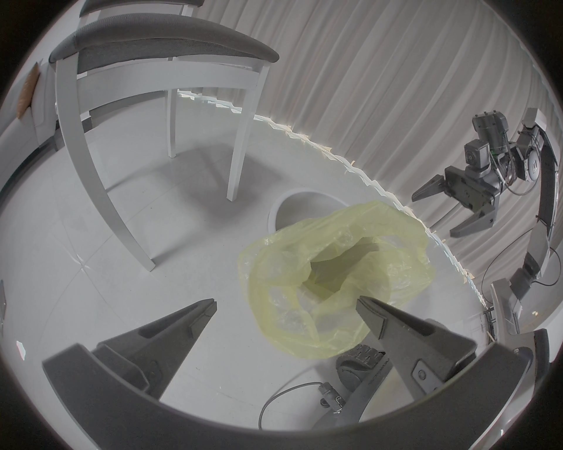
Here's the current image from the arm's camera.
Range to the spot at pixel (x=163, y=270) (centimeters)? 30.8 centimeters
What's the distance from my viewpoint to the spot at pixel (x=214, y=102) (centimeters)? 119.6 centimeters
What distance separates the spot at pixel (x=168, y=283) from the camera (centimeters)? 29.6 centimeters
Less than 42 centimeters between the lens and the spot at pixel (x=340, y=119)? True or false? false
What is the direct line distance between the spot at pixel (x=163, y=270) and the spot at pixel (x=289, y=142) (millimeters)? 1102 millimeters
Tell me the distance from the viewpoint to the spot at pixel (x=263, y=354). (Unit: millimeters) 280 millimeters
